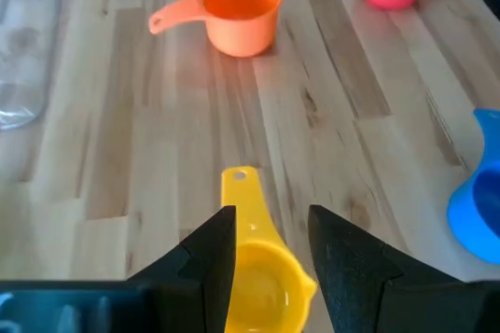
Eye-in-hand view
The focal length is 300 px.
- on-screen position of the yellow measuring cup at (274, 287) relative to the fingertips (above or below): Below
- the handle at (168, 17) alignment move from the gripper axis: Left by 96 mm / up by 97 mm
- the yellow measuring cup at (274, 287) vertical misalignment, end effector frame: Down by 107 mm
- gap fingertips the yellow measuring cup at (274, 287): 138 mm
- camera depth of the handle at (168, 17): 317 mm
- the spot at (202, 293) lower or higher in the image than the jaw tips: Lower
